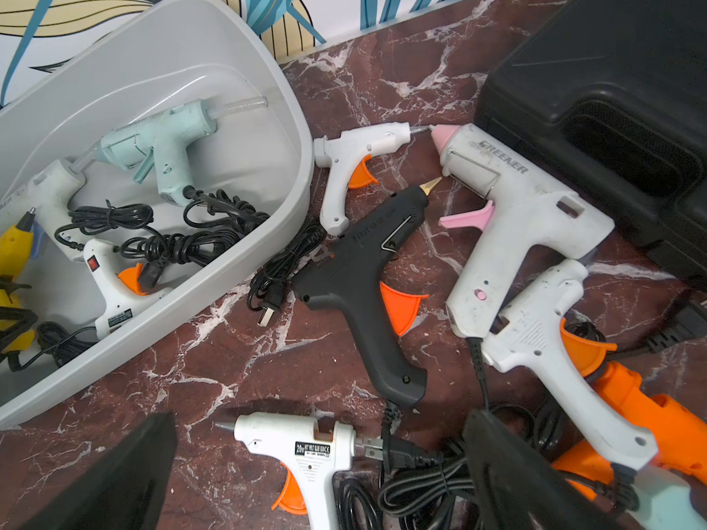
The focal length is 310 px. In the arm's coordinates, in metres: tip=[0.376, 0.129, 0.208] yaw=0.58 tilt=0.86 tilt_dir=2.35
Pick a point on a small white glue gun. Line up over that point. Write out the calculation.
Small white glue gun: at (304, 452)
Spot straight below the gripper: (368, 399)
Gap right in the picture: about -0.052 m
Gap up in the picture: about -0.038 m
Picture right, in the arm's axes = (cos(yaw), sin(yaw)) = (cos(0.58), sin(0.58)) = (0.836, 0.548)
Picture up, in the arm's axes = (-sin(yaw), cos(yaw)) = (-0.548, 0.836)
Move = gap right * picture right + gap up * picture up = -0.052 * (0.836, 0.548) + (-0.038) * (-0.548, 0.836) = (-0.023, -0.060) m
New position = tip + move = (0.376, 0.129) + (-0.023, -0.060) = (0.353, 0.069) m
Distance to move = sqrt((-0.023)^2 + (-0.060)^2) = 0.064 m
Lined up to begin with (within 0.02 m)? 0.064 >= 0.02, so no
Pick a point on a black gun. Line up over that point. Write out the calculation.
Black gun: at (361, 277)
Spot straight below the gripper: (368, 399)
Gap right in the picture: about 0.002 m
Gap up in the picture: about 0.093 m
Picture right, in the arm's axes = (cos(yaw), sin(yaw)) = (cos(0.58), sin(0.58)) = (0.836, 0.548)
Picture up, in the arm's axes = (-sin(yaw), cos(yaw)) = (-0.548, 0.836)
Move = gap right * picture right + gap up * picture up = 0.002 * (0.836, 0.548) + 0.093 * (-0.548, 0.836) = (-0.049, 0.079) m
New position = tip + move = (0.376, 0.129) + (-0.049, 0.079) = (0.327, 0.208) m
Distance to move = sqrt((-0.049)^2 + 0.079^2) = 0.093 m
Lined up to begin with (within 0.02 m)? 0.093 >= 0.02, so no
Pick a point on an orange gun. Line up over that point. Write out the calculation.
Orange gun: at (667, 433)
Spot straight below the gripper: (368, 399)
Gap right in the picture: about 0.198 m
Gap up in the picture: about -0.015 m
Picture right, in the arm's axes = (cos(yaw), sin(yaw)) = (cos(0.58), sin(0.58)) = (0.836, 0.548)
Picture up, in the arm's axes = (-sin(yaw), cos(yaw)) = (-0.548, 0.836)
Move = gap right * picture right + gap up * picture up = 0.198 * (0.836, 0.548) + (-0.015) * (-0.548, 0.836) = (0.174, 0.096) m
New position = tip + move = (0.376, 0.129) + (0.174, 0.096) = (0.550, 0.225) m
Distance to move = sqrt(0.174^2 + 0.096^2) = 0.199 m
Lined up to begin with (within 0.02 m)? 0.199 >= 0.02, so no
